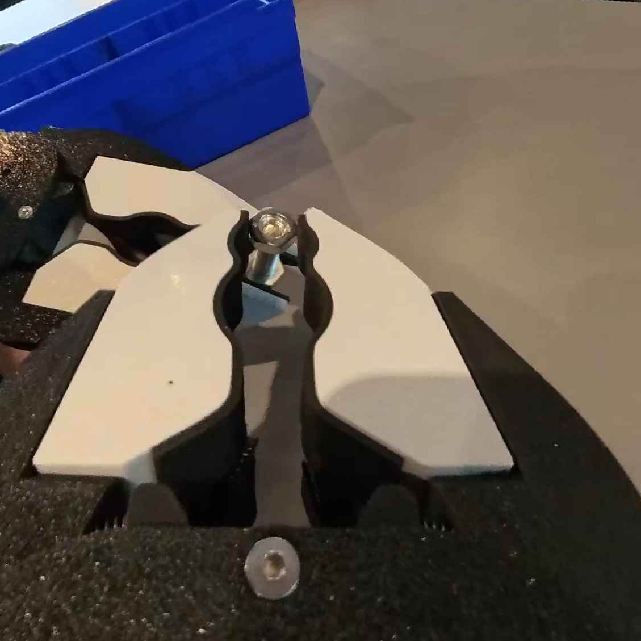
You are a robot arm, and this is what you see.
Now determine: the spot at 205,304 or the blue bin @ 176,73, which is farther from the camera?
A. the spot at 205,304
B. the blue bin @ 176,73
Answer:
B
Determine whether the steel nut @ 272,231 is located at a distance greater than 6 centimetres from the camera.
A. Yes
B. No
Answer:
A
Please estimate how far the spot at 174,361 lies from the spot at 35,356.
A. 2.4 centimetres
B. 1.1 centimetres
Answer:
A
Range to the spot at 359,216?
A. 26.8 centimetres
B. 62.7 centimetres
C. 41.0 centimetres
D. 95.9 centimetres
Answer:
A
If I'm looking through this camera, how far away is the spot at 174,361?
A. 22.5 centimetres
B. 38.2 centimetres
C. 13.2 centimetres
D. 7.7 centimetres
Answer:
D
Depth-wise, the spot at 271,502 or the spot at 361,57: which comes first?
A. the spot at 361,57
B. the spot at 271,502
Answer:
B
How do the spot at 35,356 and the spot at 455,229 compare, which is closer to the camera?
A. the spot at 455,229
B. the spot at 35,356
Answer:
B
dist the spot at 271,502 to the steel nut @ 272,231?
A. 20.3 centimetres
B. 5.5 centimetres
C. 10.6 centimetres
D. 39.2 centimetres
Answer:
C
